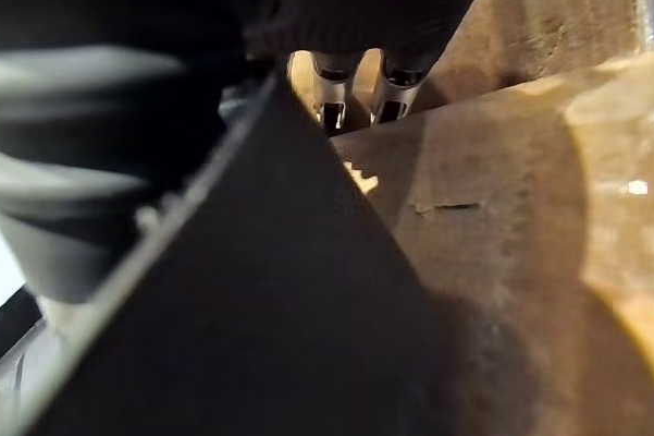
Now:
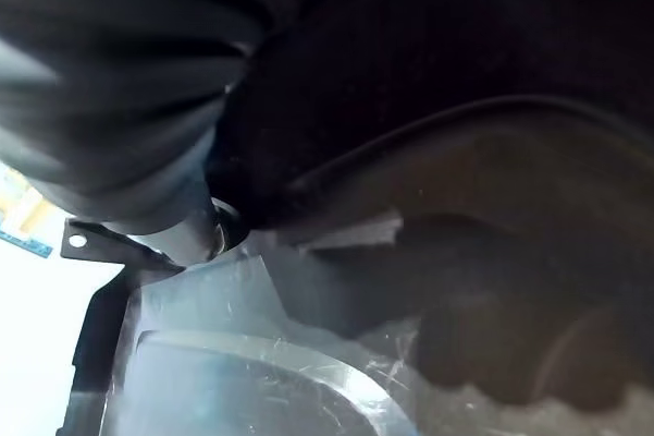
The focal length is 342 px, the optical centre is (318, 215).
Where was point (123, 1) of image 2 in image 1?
on the gripper
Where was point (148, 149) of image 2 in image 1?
on the gripper
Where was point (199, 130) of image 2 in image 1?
on the gripper
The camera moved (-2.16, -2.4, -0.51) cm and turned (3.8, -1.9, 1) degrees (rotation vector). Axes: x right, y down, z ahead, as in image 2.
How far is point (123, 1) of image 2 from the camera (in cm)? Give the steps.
Match in image 1: it moves with the camera, so can't triangulate
Estimated depth: about 4.4 cm
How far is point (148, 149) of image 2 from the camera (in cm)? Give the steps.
Match in image 1: it moves with the camera, so can't triangulate
Estimated depth: about 6.4 cm
